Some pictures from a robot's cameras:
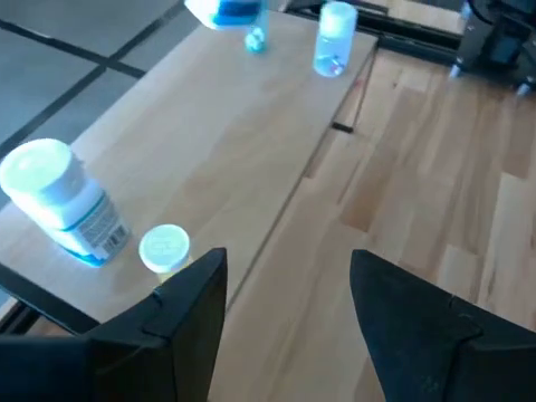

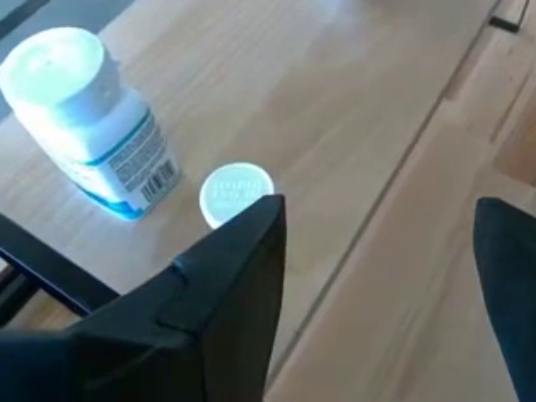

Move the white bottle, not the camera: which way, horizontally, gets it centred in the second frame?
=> right
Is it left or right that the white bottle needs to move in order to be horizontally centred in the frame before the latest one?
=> right
